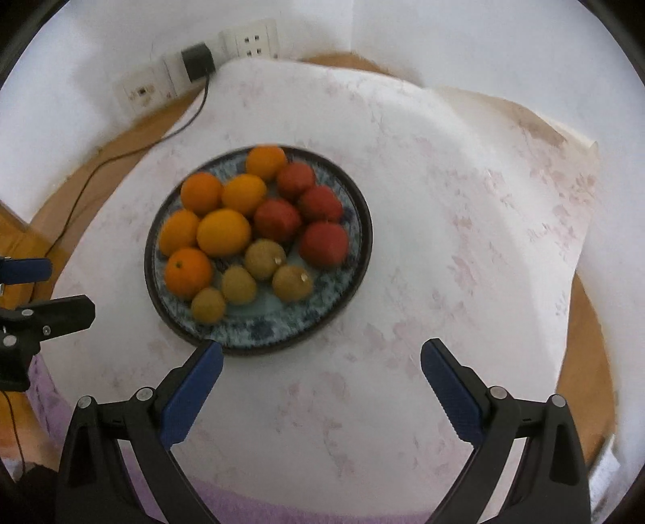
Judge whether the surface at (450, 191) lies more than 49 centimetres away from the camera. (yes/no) no
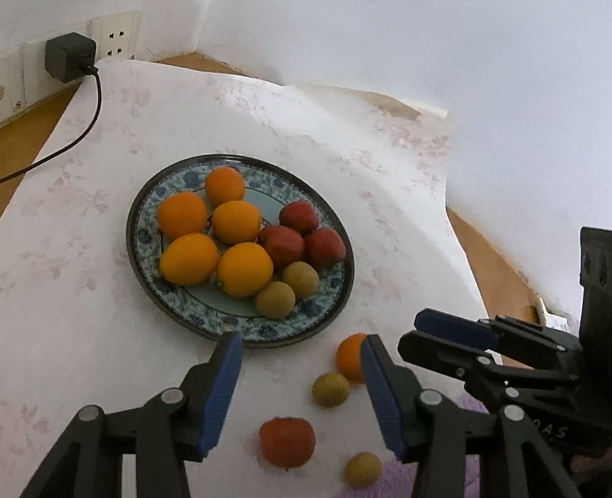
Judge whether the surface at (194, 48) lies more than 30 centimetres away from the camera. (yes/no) yes
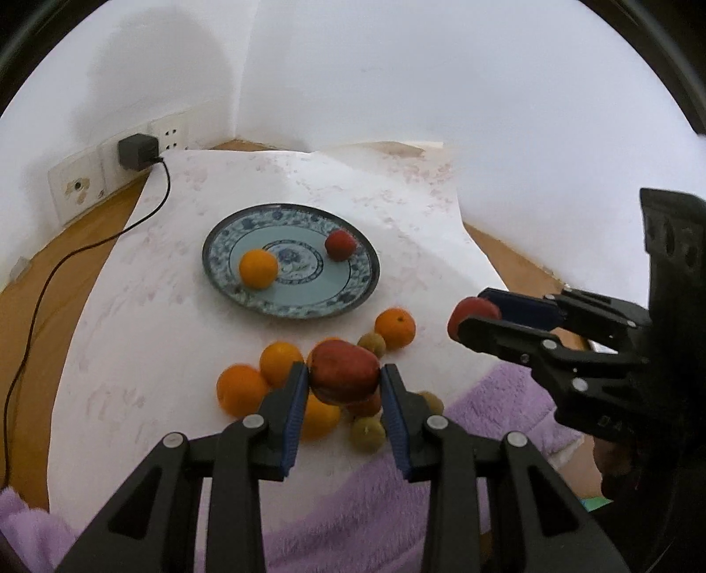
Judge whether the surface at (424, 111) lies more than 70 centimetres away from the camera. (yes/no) no
